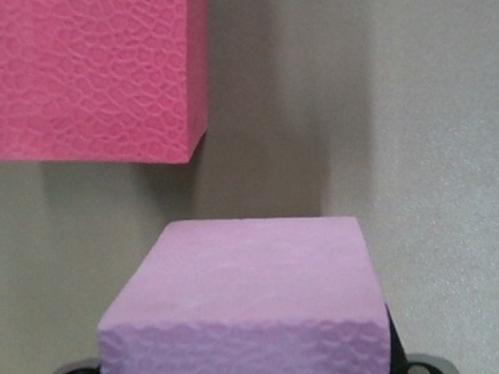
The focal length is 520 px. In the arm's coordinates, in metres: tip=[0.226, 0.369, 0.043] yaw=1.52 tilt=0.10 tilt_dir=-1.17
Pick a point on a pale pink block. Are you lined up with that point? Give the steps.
Pale pink block: at (246, 326)
Spot straight below the gripper: (263, 322)
Offset right in the image ≈ 0.006 m, after correcting for the viewing angle (in raw pixels, the point is left of the landing spot)
Offset up in the image ≈ 0.028 m
Image right, in the arm's axes = (cos(yaw), sin(yaw)) = (cos(1.52), sin(1.52)) = (0.051, 0.999)
Image up, in the arm's axes = (-sin(yaw), cos(yaw)) = (-0.999, 0.051)
Move = offset right * image right + offset up * image up = 0.006 * (0.051, 0.999) + 0.028 * (-0.999, 0.051) = (-0.028, 0.007) m
Goal = tip + move = (0.226, 0.369) + (-0.028, 0.007) = (0.198, 0.376) m
Length of the move = sqrt((-0.028)^2 + 0.007^2) = 0.029 m
Lined up (within 0.02 m)? 0.029 >= 0.02, so no
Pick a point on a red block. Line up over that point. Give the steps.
Red block: at (73, 47)
Spot straight below the gripper: (263, 322)
Offset right in the image ≈ -0.046 m
Offset up in the image ≈ 0.087 m
Image right, in the arm's axes = (cos(yaw), sin(yaw)) = (cos(1.52), sin(1.52)) = (0.051, 0.999)
Image up, in the arm's axes = (-sin(yaw), cos(yaw)) = (-0.999, 0.051)
Move = offset right * image right + offset up * image up = -0.046 * (0.051, 0.999) + 0.087 * (-0.999, 0.051) = (-0.089, -0.042) m
Goal = tip + move = (0.226, 0.369) + (-0.089, -0.042) = (0.137, 0.327) m
Length of the move = sqrt((-0.089)^2 + (-0.042)^2) = 0.098 m
Already lined up (within 0.02 m)? 0.098 >= 0.02, so no
